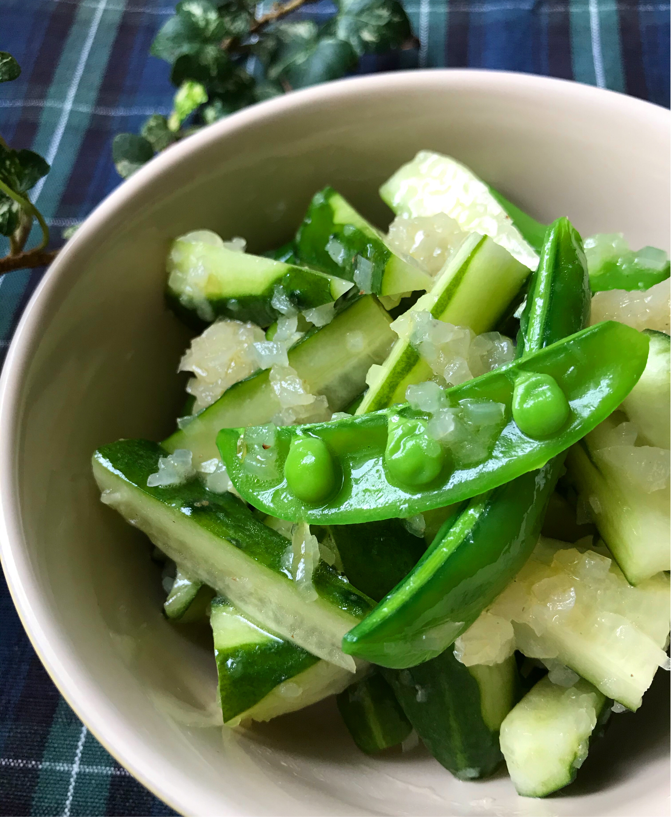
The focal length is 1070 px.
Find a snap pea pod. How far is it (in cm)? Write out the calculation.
Location: (503, 505)
Endpoints: (412, 660), (580, 243)
Apparent size = √((580 - 412)² + (660 - 243)²) = 450 px
True size ≈ 6.4 cm
Depth = focal length · true size / apparent size = 1070 · 6.4 / 450 = 15.2 cm
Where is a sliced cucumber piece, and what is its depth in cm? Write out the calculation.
Location: (231, 550)
Endpoints: (95, 452), (353, 662)
Apparent size = √((353 - 95)² + (662 - 452)²) = 333 px
True size ≈ 5.3 cm
Depth = focal length · true size / apparent size = 1070 · 5.3 / 333 = 17.0 cm
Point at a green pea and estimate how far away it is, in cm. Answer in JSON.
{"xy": [310, 469], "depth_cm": 15.4}
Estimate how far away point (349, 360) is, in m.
0.178
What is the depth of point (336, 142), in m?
0.203
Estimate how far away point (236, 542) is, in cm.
16.7
